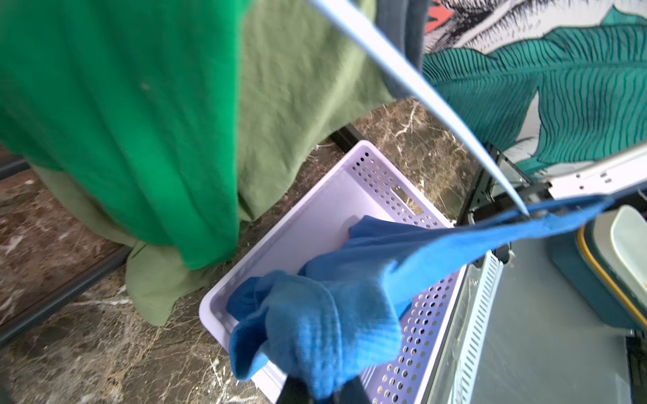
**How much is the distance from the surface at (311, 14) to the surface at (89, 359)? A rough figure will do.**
38 centimetres

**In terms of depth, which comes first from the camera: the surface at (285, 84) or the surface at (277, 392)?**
the surface at (285, 84)

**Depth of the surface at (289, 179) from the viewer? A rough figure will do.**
26 centimetres

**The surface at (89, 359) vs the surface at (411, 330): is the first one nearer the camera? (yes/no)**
yes

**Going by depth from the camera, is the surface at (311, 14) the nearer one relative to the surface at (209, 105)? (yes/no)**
no

